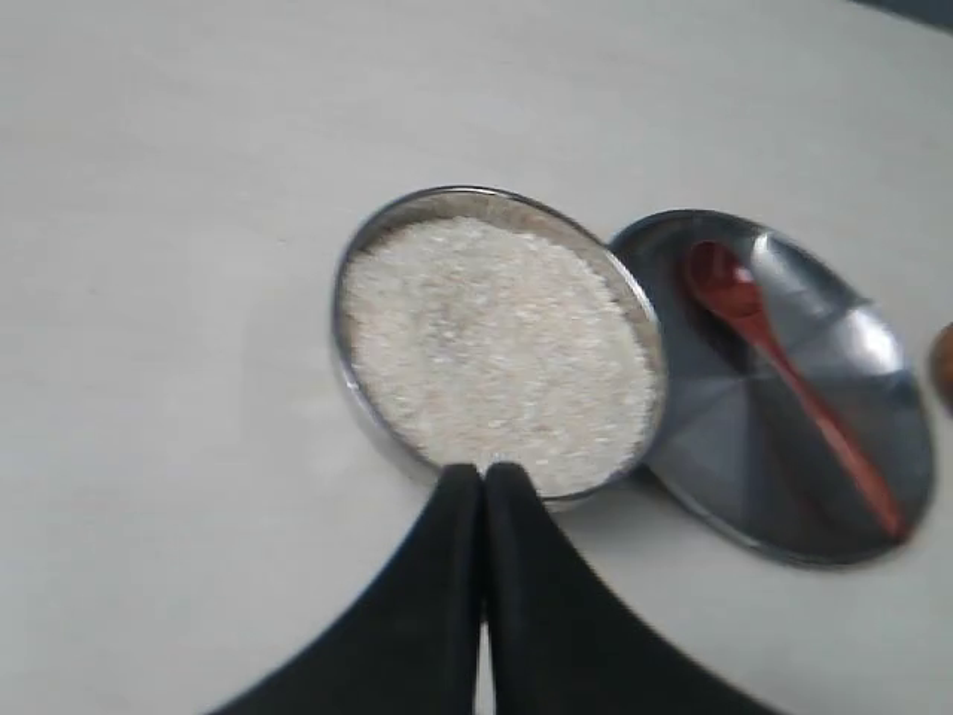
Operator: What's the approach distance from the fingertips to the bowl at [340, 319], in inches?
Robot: ~5.7 inches
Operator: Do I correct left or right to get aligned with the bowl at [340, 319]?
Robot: left
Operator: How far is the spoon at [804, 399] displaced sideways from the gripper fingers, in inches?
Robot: right 6.8 inches
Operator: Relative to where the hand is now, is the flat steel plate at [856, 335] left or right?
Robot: right
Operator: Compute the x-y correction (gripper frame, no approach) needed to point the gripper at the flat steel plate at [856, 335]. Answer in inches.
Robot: right 8.5 inches and down 3.2 inches
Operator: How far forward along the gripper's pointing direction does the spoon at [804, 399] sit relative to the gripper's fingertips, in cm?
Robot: ~25.2 centimeters
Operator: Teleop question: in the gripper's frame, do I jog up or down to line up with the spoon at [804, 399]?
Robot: down
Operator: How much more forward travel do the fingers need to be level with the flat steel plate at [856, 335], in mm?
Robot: ~291 millimeters
